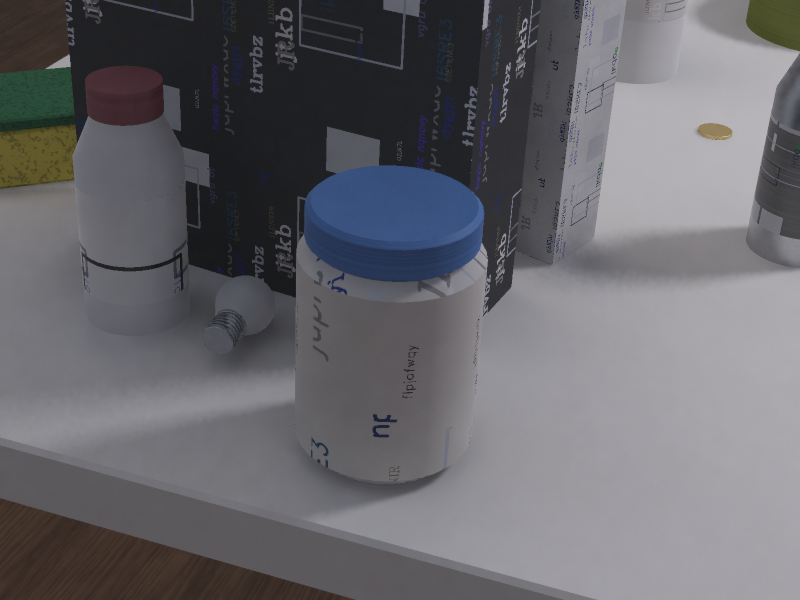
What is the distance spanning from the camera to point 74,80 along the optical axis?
599 mm

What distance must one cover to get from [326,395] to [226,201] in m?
0.15

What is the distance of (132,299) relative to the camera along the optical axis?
1.820ft

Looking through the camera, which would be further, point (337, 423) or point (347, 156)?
point (347, 156)

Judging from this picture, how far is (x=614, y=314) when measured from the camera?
597 millimetres

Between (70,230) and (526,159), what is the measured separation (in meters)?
0.22

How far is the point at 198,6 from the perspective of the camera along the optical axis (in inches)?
21.64

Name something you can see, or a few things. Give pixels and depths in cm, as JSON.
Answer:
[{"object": "bulb", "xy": [239, 313], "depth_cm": 54.8}, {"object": "jar", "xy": [388, 322], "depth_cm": 44.5}]

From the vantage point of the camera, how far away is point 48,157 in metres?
0.67

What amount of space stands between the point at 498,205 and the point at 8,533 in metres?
1.24

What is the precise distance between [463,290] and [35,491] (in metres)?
0.18

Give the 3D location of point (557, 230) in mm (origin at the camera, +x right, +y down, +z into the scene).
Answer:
(73, -32, 623)

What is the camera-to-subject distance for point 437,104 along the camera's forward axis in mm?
518

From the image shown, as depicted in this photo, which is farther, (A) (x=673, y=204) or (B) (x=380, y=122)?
(A) (x=673, y=204)

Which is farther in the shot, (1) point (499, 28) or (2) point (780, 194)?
(2) point (780, 194)

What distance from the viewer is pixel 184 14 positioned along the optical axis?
555 mm

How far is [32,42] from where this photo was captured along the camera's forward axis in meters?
3.07

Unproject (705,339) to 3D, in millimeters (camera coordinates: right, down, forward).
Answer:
(132, 17, 583)
